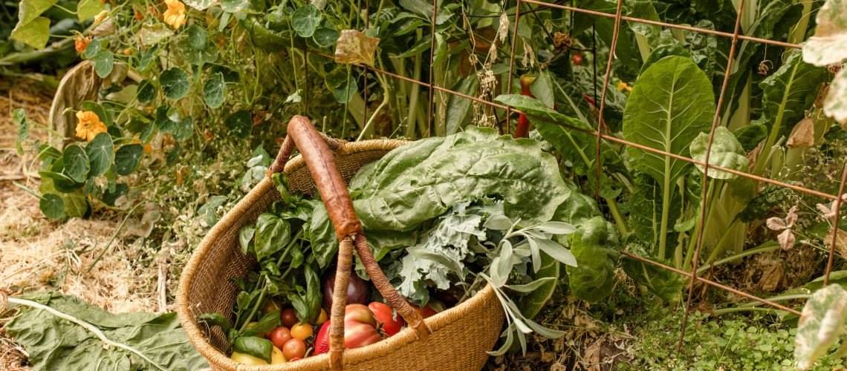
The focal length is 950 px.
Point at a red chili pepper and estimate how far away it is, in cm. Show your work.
Location: (521, 116)
Edges: (521, 137), (527, 74)
Size in pixels = sqrt((527 - 521)^2 + (137 - 74)^2) = 63 px
Real size ≈ 9.4 cm
Depth = focal length * real size / size in pixels = 950 * 9.4 / 63 = 141.7 cm
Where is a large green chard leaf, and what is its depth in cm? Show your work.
Location: (460, 180)
Edges: (351, 190), (558, 170)
Size in pixels = sqrt((558 - 351)^2 + (190 - 170)^2) = 208 px
Real size ≈ 26.3 cm
Depth = focal length * real size / size in pixels = 950 * 26.3 / 208 = 120.1 cm
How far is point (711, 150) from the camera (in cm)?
110.6
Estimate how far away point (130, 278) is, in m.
1.503
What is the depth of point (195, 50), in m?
1.498
